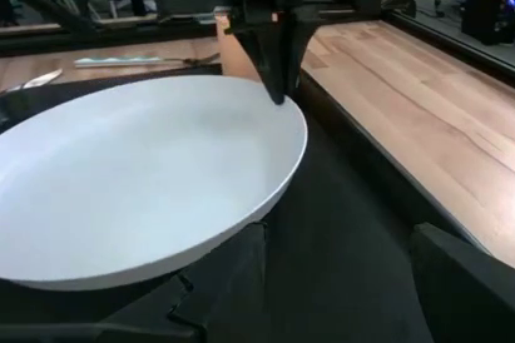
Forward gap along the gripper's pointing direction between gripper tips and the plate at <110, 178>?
In the pointing direction, the distance still to close between the jaws and the plate at <110, 178> is 208 mm.
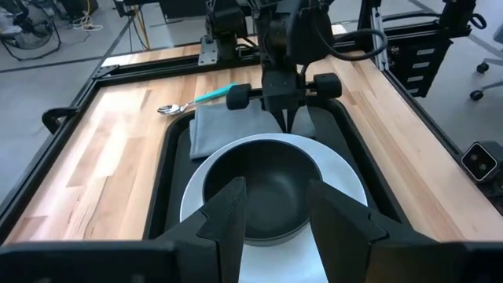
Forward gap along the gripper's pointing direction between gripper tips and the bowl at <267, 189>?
In the pointing direction, the distance still to close between the jaws and the bowl at <267, 189> is 249 mm.
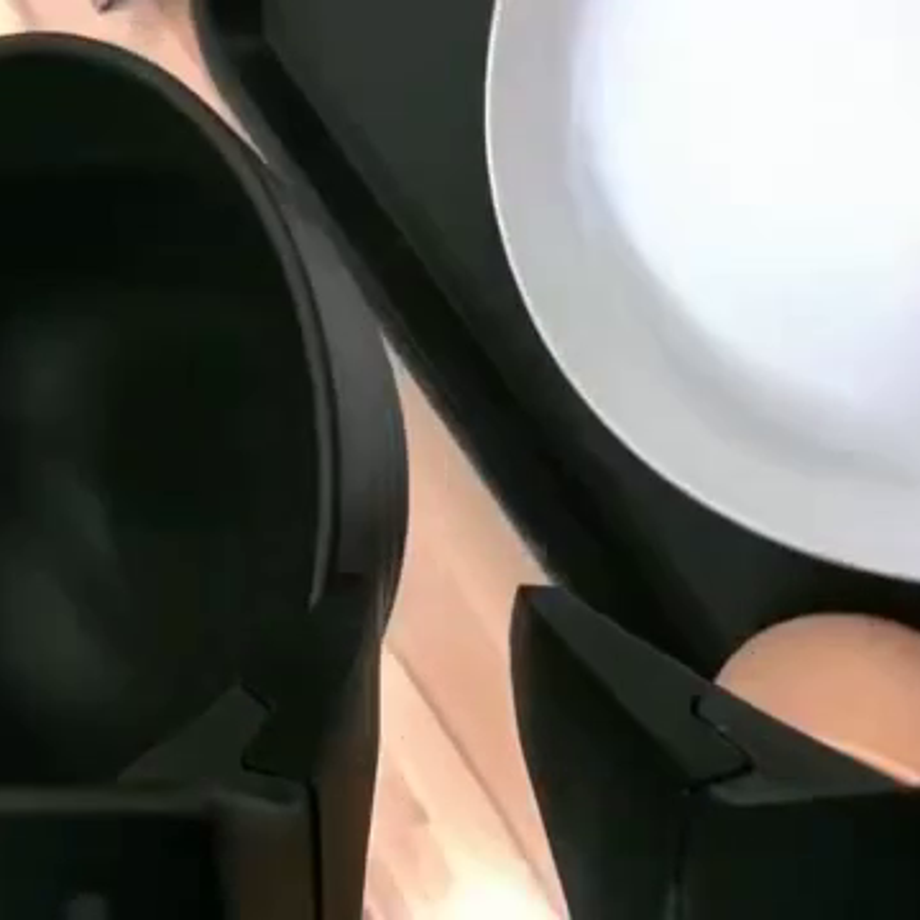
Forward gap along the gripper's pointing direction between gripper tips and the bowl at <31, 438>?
In the pointing direction, the distance still to close between the jaws and the bowl at <31, 438> is 85 mm.
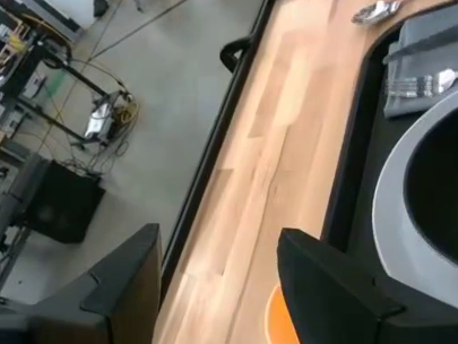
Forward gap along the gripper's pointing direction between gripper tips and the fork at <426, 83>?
In the pointing direction, the distance still to close between the jaws and the fork at <426, 83> is 306 mm.
